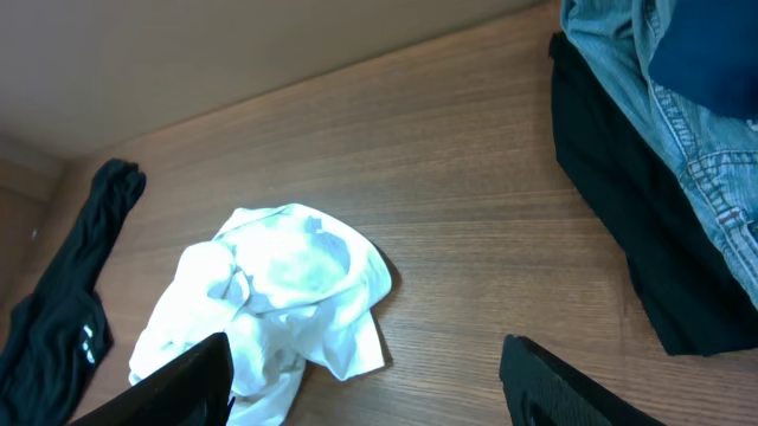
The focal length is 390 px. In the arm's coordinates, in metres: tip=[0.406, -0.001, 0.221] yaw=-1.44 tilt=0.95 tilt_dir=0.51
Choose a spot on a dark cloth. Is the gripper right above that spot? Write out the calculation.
Dark cloth: at (701, 311)
Where the gripper would land: (520, 377)
Error right in the picture ≈ 0.109 m
Error up in the picture ≈ 0.032 m
Picture right, in the arm's axes = (cos(yaw), sin(yaw)) = (cos(-1.44), sin(-1.44)) = (0.130, -0.991)
Picture up, in the arm's axes = (-sin(yaw), cos(yaw)) = (0.991, 0.130)
Move = error right * picture right + error up * picture up = 0.109 * (0.130, -0.991) + 0.032 * (0.991, 0.130) = (0.046, -0.104) m
New position = tip + move = (0.406, -0.001) + (0.046, -0.104) = (0.452, -0.105) m
Distance to move = sqrt(0.046^2 + (-0.104)^2) = 0.114 m
Lined up (within 0.02 m)? 0.114 >= 0.02, so no
